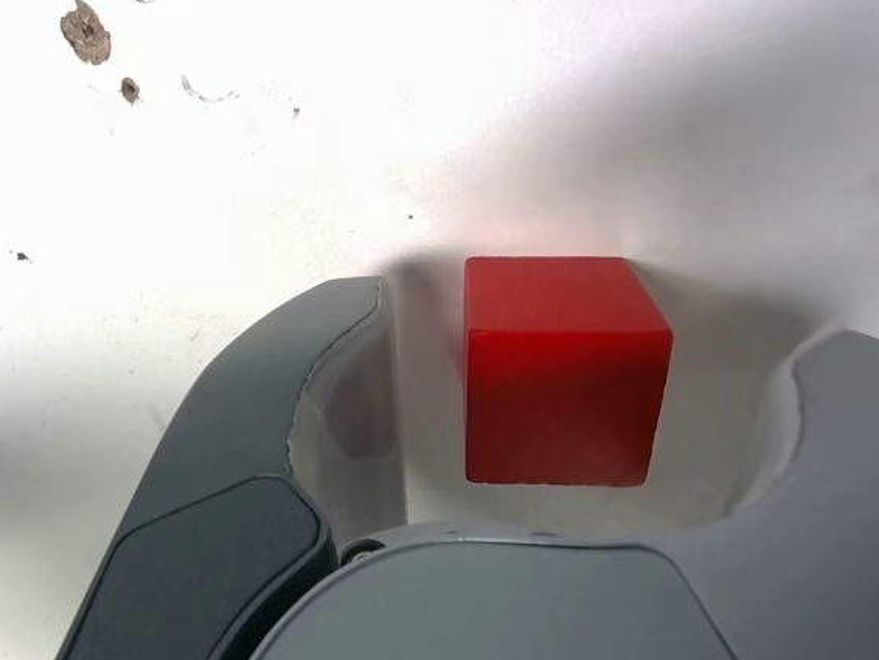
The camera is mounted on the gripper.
(1) How far is the red cube from where the picture was taken?
Solution: 11.6 centimetres
(2) Does the red cube have a width larger than 7 centimetres? Yes or no?
Solution: no
